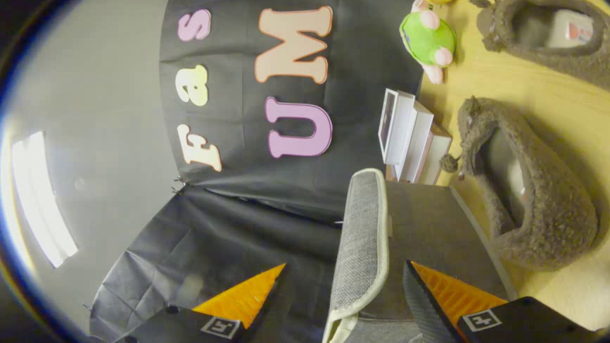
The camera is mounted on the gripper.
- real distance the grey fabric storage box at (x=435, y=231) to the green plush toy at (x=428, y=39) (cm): 40
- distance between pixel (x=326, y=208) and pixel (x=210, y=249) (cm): 67
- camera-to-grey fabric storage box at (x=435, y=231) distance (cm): 22
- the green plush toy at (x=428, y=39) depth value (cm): 32
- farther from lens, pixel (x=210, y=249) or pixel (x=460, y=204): pixel (x=210, y=249)
